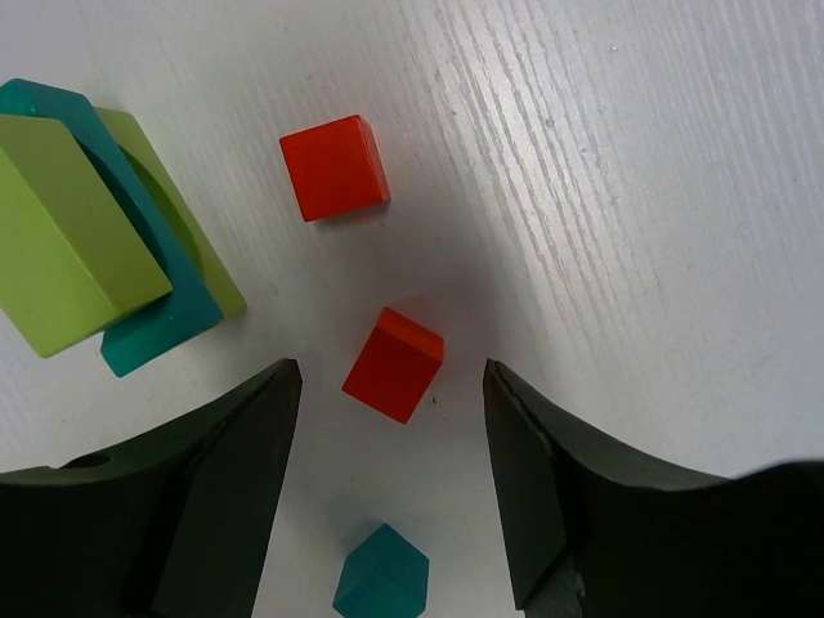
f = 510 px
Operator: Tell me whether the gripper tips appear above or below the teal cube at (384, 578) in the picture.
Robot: above
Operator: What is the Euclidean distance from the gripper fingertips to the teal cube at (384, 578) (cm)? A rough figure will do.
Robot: 8
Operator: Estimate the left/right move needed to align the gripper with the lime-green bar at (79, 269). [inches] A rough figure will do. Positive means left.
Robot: +3
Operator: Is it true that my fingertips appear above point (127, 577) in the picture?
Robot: yes
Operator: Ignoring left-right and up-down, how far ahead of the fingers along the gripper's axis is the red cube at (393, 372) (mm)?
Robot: 5
